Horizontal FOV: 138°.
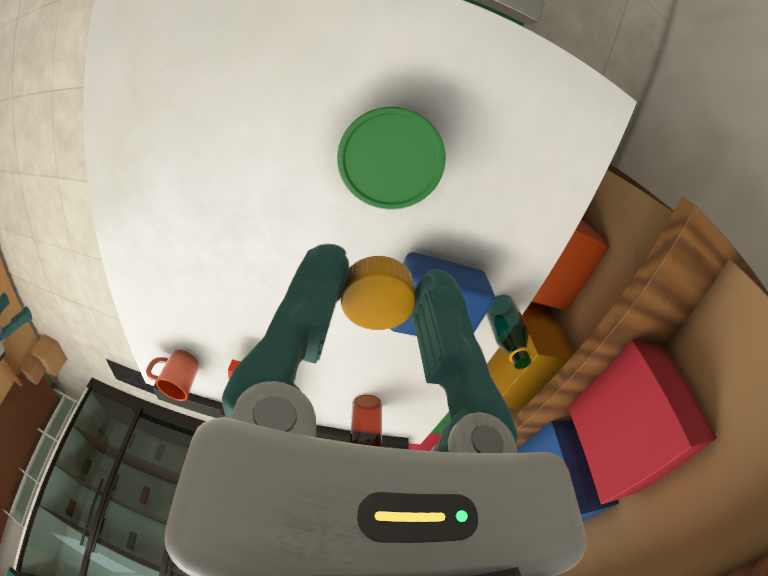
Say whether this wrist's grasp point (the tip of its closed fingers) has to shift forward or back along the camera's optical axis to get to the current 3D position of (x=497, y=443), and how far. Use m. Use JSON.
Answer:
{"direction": "back", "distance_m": 0.055}

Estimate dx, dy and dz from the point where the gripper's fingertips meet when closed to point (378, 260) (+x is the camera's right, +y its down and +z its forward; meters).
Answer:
(-0.001, -0.008, -0.008)

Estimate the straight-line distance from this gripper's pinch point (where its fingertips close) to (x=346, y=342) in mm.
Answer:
371

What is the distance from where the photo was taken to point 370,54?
0.817 ft

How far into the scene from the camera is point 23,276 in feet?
4.649

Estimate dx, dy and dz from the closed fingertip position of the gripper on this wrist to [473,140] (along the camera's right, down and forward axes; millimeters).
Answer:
(95, -152, 178)

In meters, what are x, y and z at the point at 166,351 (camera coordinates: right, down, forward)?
(-0.419, 0.122, 0.509)

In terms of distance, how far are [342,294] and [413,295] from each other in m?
0.026

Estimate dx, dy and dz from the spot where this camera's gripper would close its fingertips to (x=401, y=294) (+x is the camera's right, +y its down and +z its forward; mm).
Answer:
(8, 4, -9)

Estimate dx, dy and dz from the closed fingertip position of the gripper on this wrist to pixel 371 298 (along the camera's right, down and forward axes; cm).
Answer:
(-0.3, 0.6, -0.8)

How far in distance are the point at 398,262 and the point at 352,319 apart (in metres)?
0.028

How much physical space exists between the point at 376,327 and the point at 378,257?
2.8cm

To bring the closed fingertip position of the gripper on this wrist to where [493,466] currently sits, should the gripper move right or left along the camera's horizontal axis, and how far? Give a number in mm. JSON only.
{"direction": "right", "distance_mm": 21}

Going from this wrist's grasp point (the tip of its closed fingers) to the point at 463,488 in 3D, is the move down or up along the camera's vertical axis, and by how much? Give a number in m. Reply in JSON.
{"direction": "down", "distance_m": 0.035}

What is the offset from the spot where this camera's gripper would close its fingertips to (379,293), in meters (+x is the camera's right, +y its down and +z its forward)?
(0.000, 0.004, -0.009)

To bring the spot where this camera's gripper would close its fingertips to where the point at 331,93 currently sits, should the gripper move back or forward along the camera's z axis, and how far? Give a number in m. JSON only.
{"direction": "forward", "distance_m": 0.150}

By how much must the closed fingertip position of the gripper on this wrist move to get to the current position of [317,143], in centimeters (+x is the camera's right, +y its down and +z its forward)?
(-6.8, -14.8, 18.1)

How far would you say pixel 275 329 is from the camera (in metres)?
0.081

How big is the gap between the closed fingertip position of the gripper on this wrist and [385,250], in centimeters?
26.4

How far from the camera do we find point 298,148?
1.006 ft
